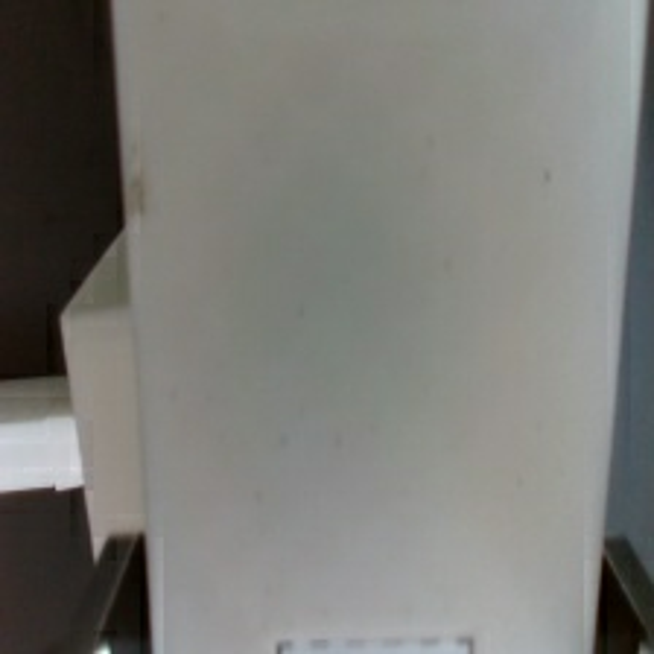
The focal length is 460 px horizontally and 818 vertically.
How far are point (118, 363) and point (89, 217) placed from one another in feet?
0.46

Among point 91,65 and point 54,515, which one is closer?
point 91,65

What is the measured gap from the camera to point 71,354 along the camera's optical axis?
109mm

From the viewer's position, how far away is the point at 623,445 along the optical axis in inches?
10.94

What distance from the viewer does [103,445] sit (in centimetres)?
11.4

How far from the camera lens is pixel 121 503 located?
117 mm

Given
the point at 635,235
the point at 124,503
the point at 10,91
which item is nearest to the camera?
the point at 124,503

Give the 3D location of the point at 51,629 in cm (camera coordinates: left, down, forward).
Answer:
(16.4, 10.1, 26.9)

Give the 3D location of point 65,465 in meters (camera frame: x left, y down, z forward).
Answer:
(0.133, 0.041, 0.232)

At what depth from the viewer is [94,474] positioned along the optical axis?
4.55 inches

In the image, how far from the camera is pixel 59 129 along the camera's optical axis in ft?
0.71

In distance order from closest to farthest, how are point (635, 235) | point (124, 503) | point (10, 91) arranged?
point (124, 503)
point (10, 91)
point (635, 235)

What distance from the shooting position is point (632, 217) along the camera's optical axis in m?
0.25

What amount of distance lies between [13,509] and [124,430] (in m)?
0.19

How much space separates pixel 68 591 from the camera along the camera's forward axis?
265mm

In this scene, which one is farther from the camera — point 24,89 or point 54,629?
point 54,629

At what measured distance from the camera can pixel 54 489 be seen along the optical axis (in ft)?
0.82

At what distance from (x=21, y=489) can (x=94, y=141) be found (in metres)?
0.11

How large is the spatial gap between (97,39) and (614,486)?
12.45 inches

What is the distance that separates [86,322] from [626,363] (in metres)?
0.28

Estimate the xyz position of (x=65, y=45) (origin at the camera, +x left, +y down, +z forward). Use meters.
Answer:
(0.121, -0.071, 0.211)

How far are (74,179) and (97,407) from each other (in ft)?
0.46

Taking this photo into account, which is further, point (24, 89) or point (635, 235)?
point (635, 235)
